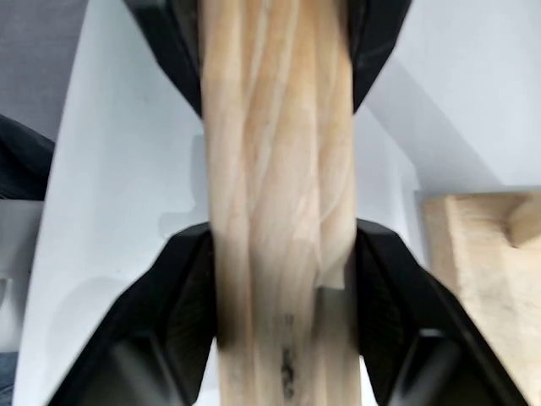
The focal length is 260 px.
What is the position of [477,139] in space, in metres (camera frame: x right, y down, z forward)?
(0.140, -0.052, 0.177)

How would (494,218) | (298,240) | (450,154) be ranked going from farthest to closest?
(450,154)
(494,218)
(298,240)

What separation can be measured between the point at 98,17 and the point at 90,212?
6.66 inches

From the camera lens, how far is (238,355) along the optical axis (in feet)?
0.23

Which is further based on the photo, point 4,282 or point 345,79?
point 4,282

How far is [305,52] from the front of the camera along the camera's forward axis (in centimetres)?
6.7

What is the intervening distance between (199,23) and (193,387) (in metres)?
0.09

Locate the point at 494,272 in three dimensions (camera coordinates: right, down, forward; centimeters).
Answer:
(11.5, 3.0, 13.3)

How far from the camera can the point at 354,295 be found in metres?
0.07

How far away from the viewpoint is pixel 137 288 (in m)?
0.06

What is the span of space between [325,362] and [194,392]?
34 millimetres

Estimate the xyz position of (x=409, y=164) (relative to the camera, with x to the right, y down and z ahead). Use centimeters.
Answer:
(9.2, -3.4, 17.4)

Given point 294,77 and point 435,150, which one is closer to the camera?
point 294,77

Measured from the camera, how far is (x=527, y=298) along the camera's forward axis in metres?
0.13

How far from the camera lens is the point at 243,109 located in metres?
0.07

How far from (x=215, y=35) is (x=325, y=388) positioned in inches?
3.89

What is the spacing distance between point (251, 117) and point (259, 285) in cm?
4.5

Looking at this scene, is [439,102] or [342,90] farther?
[439,102]

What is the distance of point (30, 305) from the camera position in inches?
6.29

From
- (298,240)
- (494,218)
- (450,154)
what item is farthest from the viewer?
(450,154)

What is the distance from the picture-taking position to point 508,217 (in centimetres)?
13.5

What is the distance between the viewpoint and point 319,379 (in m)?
0.07

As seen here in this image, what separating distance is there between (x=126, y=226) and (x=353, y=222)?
154 millimetres
